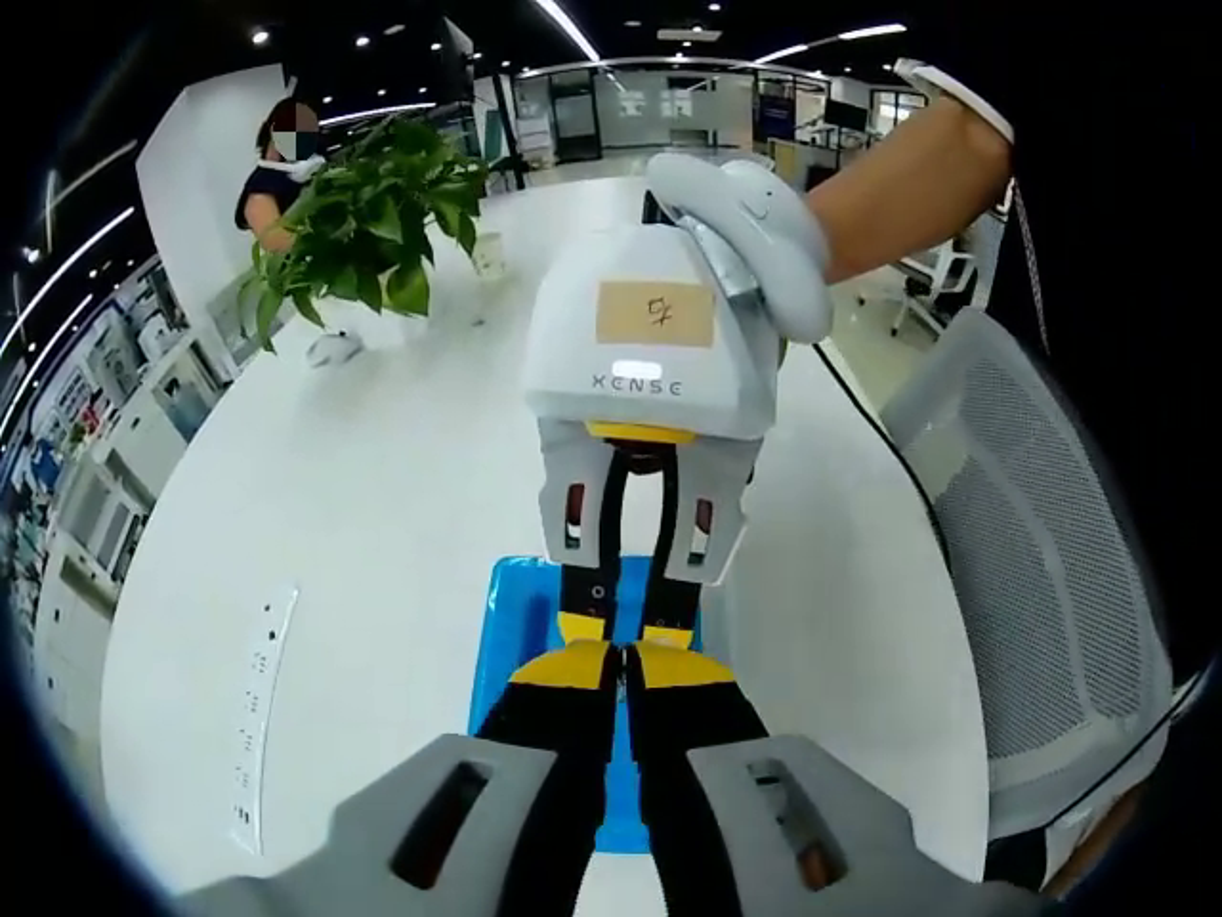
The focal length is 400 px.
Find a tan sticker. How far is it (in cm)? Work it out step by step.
Location: (638, 310)
Edge pixels: (598, 311), (713, 315)
Size in pixels = √((713 - 598)² + (315 - 311)²) = 115 px
True size ≈ 2.5 cm
Depth = focal length × true size / size in pixels = 400 × 2.5 / 115 = 8.7 cm
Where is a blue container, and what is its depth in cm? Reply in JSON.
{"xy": [524, 591], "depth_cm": 25.0}
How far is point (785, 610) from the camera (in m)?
0.247
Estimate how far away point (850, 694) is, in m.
0.200
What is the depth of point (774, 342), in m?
0.107
